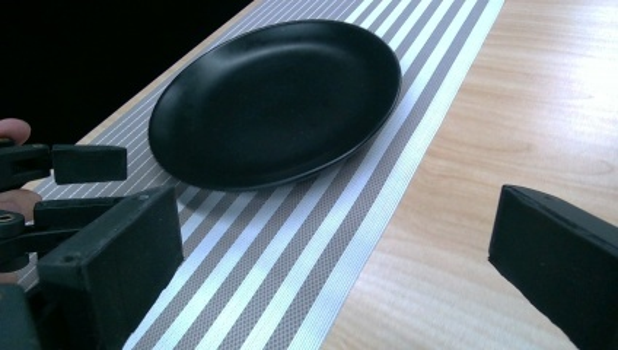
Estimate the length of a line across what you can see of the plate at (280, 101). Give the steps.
True span ≈ 20.5 cm
Opposite edges: (149, 137), (399, 74)
Apparent span = √((399 − 149)² + (137 − 74)²) = 258 px
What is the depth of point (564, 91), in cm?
23.1
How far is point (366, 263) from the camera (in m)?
0.184
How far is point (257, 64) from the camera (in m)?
0.321
